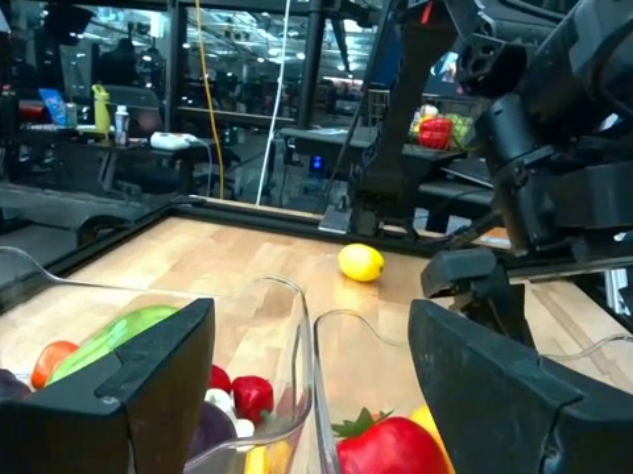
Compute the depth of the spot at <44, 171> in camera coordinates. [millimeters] 3484
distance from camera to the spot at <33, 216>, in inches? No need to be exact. 122
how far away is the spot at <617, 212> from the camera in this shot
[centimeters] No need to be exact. 23
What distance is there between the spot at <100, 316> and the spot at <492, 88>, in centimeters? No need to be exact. 41
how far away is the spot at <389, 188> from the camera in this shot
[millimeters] 730
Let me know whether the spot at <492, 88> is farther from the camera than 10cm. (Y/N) Y
